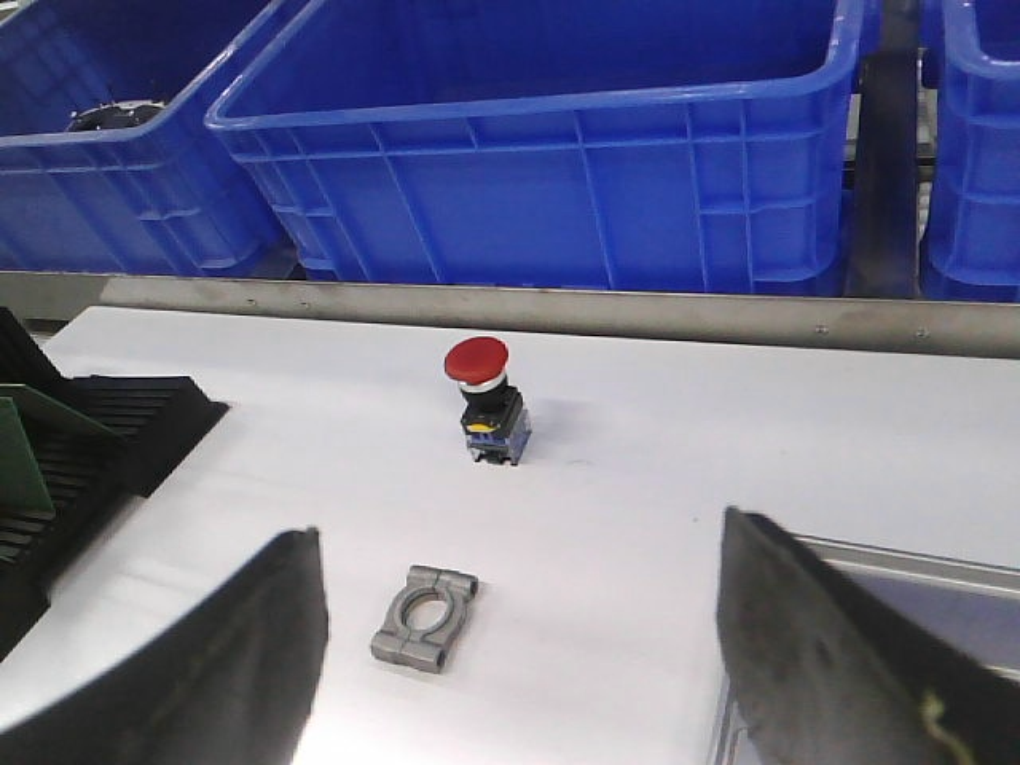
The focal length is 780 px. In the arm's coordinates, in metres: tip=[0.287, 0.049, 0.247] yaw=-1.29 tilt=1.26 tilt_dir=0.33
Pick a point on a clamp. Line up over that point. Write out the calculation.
Clamp: pixel (399, 644)
Going straight down, the gripper lands: below the image
Error right in the image ≈ -0.100 m
Error up in the image ≈ 0.147 m
Image right, in the arm's axes = (cos(yaw), sin(yaw)) = (cos(-1.29), sin(-1.29)) = (0.277, -0.961)
Image up, in the arm's axes = (-sin(yaw), cos(yaw)) = (0.961, 0.277)
Move = error right * image right + error up * image up = -0.100 * (0.277, -0.961) + 0.147 * (0.961, 0.277) = (0.114, 0.137) m
Goal = tip + move = (0.287, 0.049) + (0.114, 0.137) = (0.401, 0.186) m
Length of the move = sqrt(0.114^2 + 0.137^2) = 0.178 m
Lined up to begin with (within 0.02 m)? 0.178 >= 0.02, so no
